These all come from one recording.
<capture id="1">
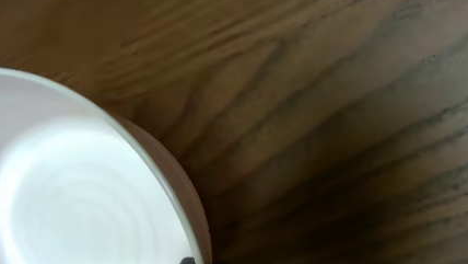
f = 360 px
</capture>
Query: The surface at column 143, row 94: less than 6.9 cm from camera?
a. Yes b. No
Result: b. No
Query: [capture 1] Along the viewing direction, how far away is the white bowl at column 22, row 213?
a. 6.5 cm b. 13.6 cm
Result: b. 13.6 cm
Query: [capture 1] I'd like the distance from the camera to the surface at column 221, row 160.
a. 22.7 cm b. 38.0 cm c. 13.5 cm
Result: c. 13.5 cm
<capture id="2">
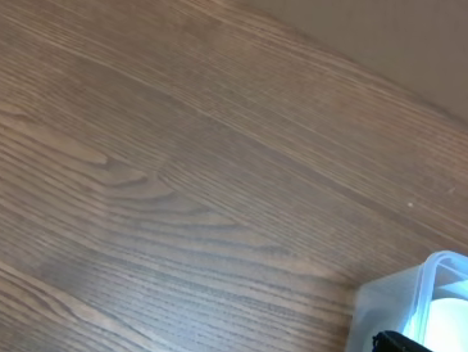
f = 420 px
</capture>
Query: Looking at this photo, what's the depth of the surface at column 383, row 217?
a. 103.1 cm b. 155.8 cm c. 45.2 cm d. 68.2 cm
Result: c. 45.2 cm
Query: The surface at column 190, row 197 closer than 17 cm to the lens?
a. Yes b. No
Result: b. No
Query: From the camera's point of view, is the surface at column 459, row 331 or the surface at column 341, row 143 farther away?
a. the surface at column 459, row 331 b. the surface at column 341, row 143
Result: b. the surface at column 341, row 143
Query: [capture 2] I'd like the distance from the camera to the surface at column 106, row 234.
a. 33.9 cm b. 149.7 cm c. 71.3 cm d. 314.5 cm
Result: a. 33.9 cm
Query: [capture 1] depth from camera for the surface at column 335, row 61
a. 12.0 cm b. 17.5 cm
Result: a. 12.0 cm
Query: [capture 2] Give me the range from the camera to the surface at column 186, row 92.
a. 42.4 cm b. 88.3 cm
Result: a. 42.4 cm
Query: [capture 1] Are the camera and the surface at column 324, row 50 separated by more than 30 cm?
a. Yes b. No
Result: b. No
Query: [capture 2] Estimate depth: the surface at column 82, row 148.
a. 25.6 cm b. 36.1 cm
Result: b. 36.1 cm
